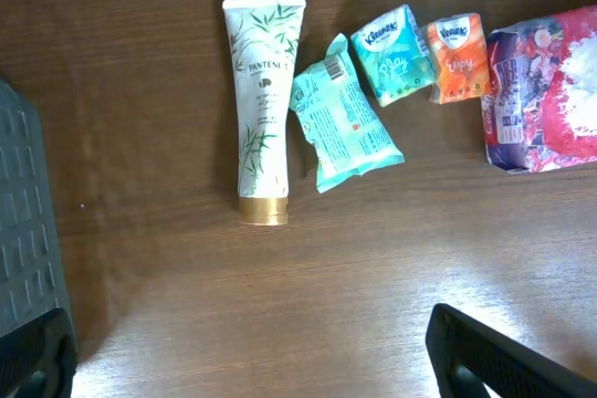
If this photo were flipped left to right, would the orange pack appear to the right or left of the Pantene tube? left
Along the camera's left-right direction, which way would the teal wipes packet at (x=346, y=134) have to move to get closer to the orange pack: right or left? right
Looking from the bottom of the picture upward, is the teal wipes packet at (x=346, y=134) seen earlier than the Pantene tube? yes
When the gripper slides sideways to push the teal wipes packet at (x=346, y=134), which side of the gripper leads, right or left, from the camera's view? right
